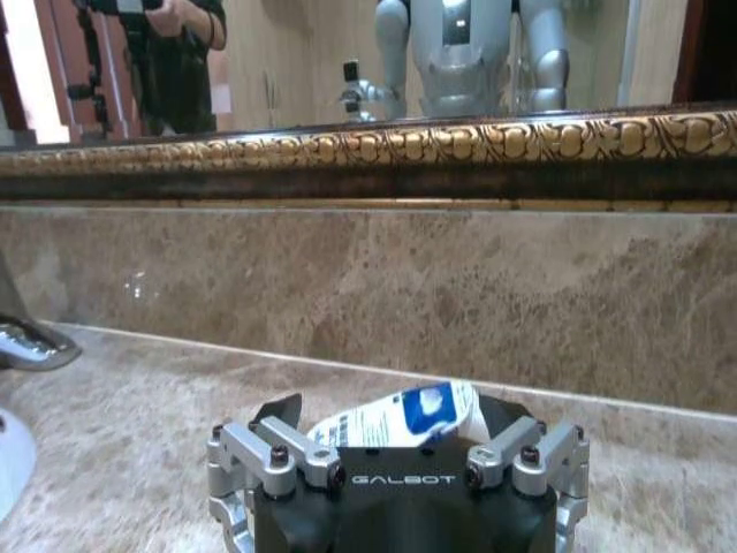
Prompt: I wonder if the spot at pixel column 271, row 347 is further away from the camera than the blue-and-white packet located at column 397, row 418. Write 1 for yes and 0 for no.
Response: 1

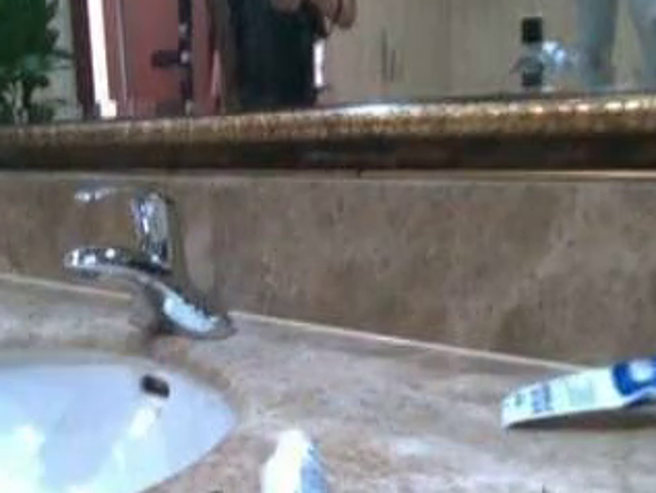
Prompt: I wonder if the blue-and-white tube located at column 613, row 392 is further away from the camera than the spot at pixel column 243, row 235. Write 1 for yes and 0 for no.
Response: 0

